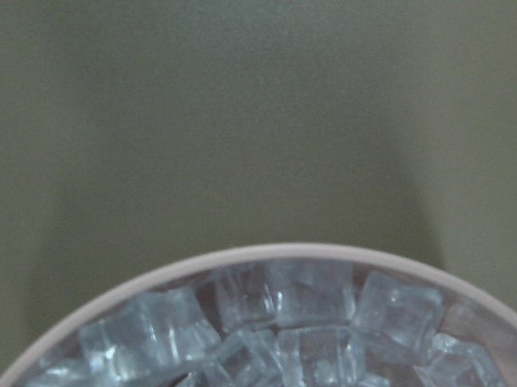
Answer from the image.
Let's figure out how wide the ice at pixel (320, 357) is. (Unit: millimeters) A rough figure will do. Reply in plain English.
Looks like 33 millimeters.

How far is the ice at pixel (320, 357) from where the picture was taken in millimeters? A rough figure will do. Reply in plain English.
Estimated at 166 millimeters.

